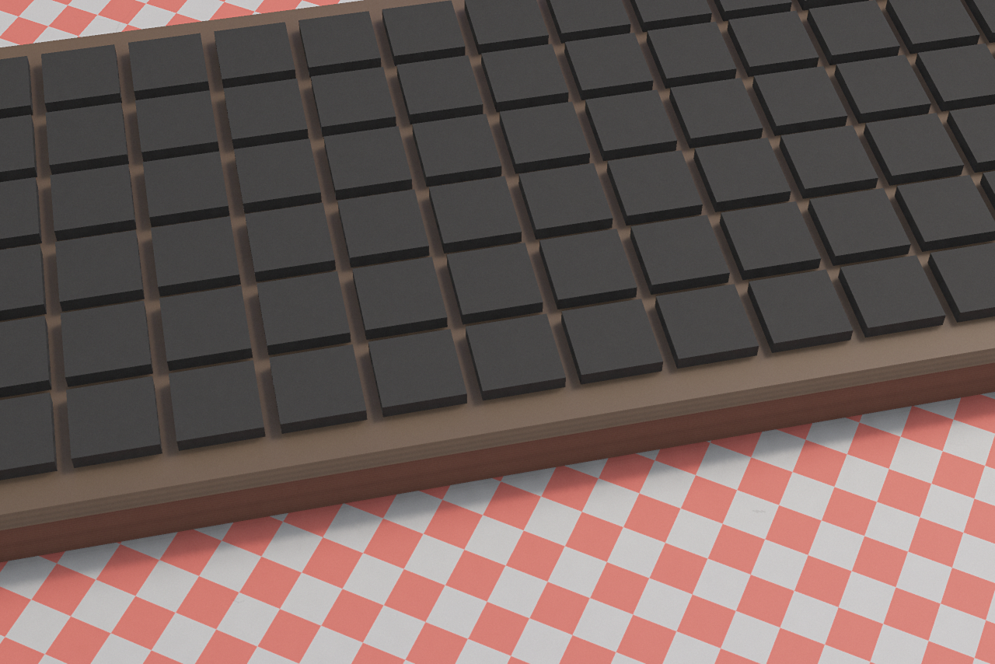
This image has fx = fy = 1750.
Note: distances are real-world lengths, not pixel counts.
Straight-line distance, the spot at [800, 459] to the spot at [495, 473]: 59 mm.
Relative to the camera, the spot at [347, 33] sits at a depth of 390 mm.
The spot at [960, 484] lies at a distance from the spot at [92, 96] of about 198 mm.
